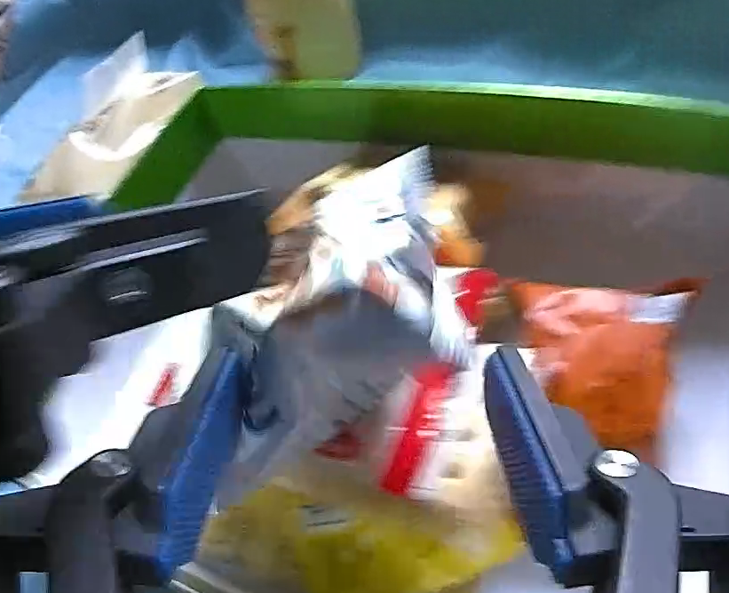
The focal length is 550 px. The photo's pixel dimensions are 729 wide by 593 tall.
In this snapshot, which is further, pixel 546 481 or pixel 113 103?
pixel 113 103

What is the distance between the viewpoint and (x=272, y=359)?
11.0 centimetres

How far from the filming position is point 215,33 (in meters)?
0.42

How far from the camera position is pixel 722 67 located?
10.43 inches

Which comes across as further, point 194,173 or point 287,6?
point 287,6

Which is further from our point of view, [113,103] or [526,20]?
[526,20]

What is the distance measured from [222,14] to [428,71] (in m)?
0.21

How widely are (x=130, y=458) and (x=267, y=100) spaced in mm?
206

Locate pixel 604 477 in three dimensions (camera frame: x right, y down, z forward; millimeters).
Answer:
(36, 29, 76)

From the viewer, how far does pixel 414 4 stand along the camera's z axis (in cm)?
35.9

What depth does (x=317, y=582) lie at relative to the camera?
17.0 cm

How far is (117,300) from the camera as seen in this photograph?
78mm

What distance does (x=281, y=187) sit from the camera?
29.8 cm

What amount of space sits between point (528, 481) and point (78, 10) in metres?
0.68

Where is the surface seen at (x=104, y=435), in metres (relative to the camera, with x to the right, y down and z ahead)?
(-0.121, 0.068, 0.232)

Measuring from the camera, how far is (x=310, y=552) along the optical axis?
0.17 meters

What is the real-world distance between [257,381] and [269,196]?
0.645 ft
